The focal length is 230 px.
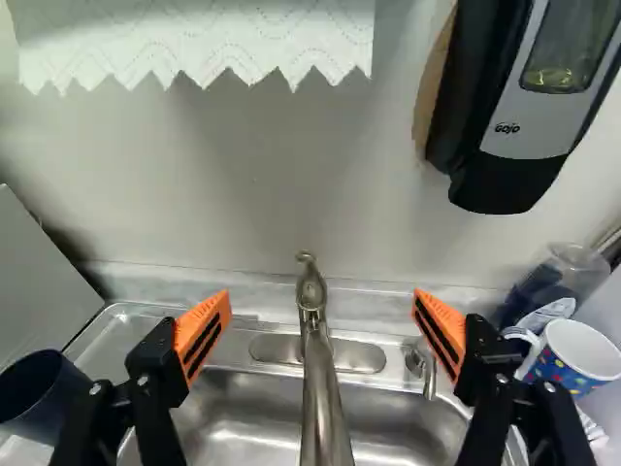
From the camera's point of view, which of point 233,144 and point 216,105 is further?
point 233,144

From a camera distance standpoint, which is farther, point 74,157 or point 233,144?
point 74,157

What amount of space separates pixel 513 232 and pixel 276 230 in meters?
0.392

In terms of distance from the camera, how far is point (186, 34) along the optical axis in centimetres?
11.3

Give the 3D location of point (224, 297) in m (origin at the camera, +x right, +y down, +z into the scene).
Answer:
(-0.071, 0.042, 0.175)

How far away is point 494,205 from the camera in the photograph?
0.785ft

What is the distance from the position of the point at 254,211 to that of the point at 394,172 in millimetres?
234

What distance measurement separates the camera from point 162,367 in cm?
10.9

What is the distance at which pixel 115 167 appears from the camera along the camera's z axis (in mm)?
382

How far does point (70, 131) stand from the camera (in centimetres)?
35.2

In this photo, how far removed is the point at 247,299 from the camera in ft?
1.671

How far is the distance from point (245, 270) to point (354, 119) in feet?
1.174

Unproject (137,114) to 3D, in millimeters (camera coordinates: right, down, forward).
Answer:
(-257, -182, 325)

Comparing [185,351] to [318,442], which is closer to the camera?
[185,351]

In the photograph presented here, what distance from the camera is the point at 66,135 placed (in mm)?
356

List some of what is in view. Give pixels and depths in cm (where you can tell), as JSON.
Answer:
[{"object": "soap dispenser", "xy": [525, 117], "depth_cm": 19.1}, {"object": "blue patterned mug", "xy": [580, 358], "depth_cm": 28.4}, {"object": "cup", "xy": [40, 395]}, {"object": "clear container", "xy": [572, 271]}, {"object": "faucet", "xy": [318, 387], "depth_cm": 21.7}]

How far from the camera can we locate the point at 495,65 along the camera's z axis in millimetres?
180

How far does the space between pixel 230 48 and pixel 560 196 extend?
44.1cm
